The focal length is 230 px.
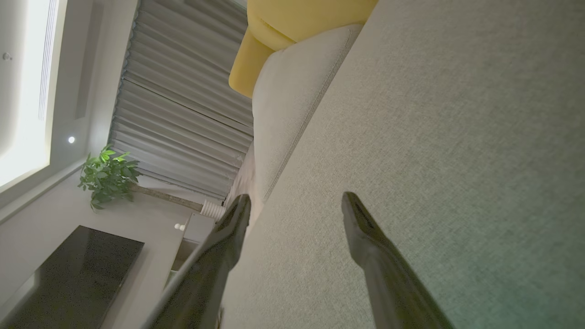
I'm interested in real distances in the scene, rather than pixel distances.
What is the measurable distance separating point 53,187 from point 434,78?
4.172 meters

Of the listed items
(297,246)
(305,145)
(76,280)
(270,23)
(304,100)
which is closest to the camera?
(297,246)

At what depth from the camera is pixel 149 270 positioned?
255.3 cm

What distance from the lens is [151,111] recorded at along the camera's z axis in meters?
3.459

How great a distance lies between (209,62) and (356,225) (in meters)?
3.851

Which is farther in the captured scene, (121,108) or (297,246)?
(121,108)

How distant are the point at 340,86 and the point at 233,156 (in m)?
3.811

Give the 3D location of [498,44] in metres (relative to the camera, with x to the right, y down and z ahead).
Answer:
(0.131, -0.089, 0.137)

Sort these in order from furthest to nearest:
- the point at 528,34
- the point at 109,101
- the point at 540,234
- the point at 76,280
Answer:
the point at 109,101 → the point at 76,280 → the point at 528,34 → the point at 540,234

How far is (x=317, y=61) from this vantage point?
59.5 cm

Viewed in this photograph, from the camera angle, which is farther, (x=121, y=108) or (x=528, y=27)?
(x=121, y=108)

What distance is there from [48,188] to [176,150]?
1.668 m

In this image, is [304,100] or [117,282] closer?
[304,100]

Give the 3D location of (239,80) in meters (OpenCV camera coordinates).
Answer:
(-0.632, -1.220, 2.671)

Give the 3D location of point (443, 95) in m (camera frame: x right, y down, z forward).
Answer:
(0.109, -0.064, 0.162)

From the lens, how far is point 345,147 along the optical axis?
24.7 cm

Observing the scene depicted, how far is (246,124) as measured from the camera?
3748 mm

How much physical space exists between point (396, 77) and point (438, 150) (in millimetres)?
101

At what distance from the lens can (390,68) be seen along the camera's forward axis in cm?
22.5

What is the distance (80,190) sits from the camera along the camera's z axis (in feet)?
9.765

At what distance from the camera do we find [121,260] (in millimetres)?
2406

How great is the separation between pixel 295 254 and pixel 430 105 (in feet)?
0.649

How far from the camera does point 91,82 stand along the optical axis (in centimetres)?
304.1
